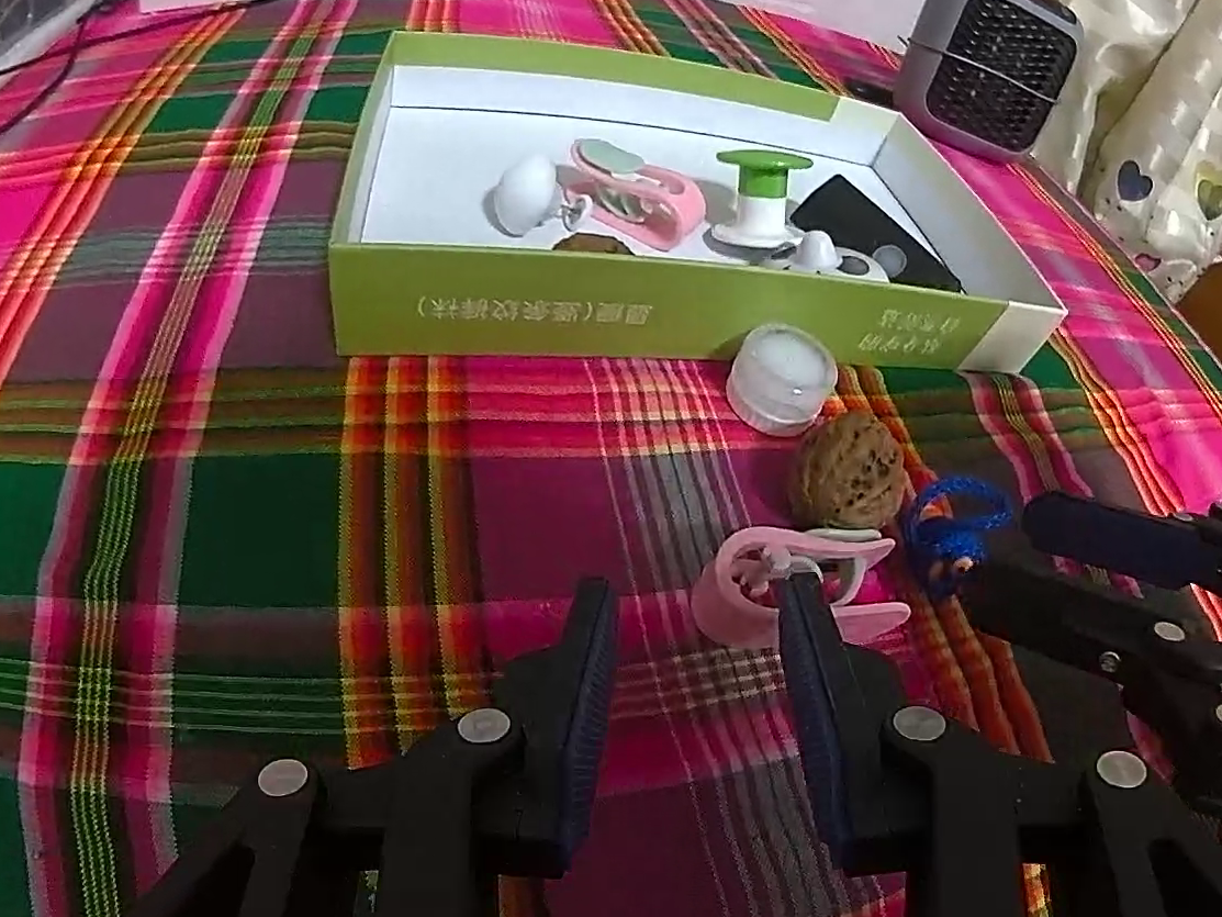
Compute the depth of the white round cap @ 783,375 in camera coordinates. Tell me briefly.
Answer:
The distance from the camera to the white round cap @ 783,375 is 17.5 cm.
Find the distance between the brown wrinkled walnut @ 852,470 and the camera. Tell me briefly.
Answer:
The z-distance from the camera to the brown wrinkled walnut @ 852,470 is 15.3 cm.
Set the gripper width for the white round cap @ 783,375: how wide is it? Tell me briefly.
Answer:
The estimated width of the white round cap @ 783,375 is 2.7 cm.
